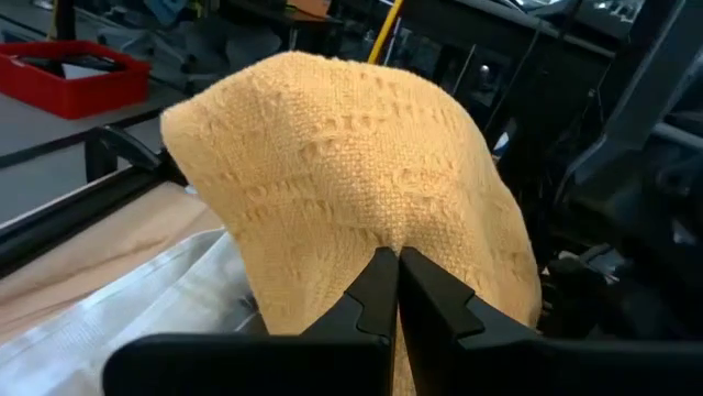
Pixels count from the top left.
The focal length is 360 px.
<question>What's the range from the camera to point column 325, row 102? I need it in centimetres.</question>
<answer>Roughly 11.4 cm from the viewpoint.</answer>
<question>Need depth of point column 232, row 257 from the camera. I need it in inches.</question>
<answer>About 9.6 in from the camera.</answer>
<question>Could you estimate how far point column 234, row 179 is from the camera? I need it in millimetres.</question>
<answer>About 122 mm.</answer>
